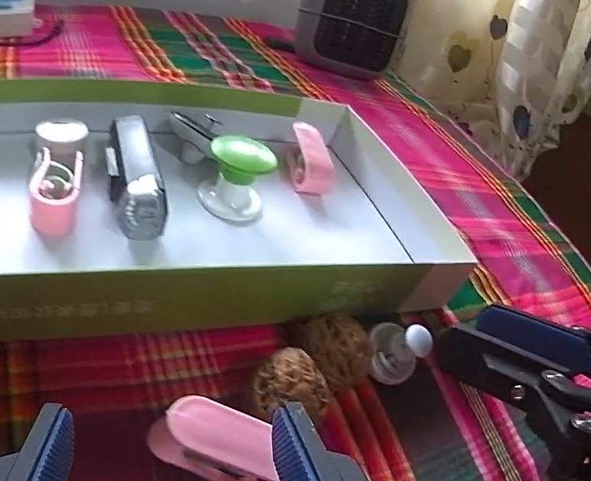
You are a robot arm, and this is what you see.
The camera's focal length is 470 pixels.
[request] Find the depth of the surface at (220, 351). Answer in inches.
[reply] approximately 6.7 inches
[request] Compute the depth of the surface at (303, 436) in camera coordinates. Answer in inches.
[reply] approximately 3.8 inches
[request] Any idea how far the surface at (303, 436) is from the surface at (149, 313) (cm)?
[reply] approximately 7.9 centimeters
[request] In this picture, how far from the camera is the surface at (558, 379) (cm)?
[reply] approximately 12.8 centimeters
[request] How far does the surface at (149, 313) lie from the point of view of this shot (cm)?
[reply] approximately 15.4 centimeters
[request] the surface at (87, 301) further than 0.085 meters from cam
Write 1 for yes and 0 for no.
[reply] 1
